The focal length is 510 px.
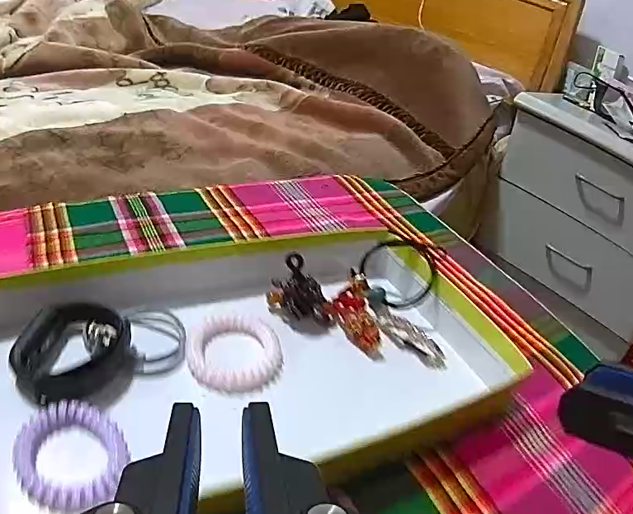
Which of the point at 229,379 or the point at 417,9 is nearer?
the point at 229,379

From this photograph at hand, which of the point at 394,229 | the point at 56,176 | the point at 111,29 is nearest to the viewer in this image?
the point at 394,229

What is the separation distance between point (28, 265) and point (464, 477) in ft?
0.963

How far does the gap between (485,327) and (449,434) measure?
0.244 ft

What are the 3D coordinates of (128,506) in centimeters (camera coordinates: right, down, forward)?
(-3.0, 4.1, 7.2)

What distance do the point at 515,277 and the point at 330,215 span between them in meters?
0.651

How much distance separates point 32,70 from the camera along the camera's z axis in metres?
0.860

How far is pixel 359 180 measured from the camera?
509 millimetres

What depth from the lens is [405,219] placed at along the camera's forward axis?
46.5cm

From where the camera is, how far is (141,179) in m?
0.563

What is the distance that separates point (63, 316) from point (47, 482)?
3.78 inches

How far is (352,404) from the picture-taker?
0.258m

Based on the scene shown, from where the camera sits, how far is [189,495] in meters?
0.081

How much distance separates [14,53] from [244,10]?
2.550 ft

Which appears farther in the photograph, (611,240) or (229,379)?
(611,240)

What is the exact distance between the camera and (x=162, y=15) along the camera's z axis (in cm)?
149.2

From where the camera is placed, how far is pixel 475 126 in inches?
34.06

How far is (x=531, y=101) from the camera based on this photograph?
84.6 cm

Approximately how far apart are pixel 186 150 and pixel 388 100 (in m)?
0.418

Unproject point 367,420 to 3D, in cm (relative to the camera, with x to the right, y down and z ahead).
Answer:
(2.8, 8.3, 25.1)

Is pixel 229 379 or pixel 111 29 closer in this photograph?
pixel 229 379

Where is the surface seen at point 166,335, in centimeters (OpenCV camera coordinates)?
(-8.2, 4.3, 26.8)

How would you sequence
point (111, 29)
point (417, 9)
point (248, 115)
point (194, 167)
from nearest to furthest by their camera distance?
point (194, 167)
point (248, 115)
point (111, 29)
point (417, 9)
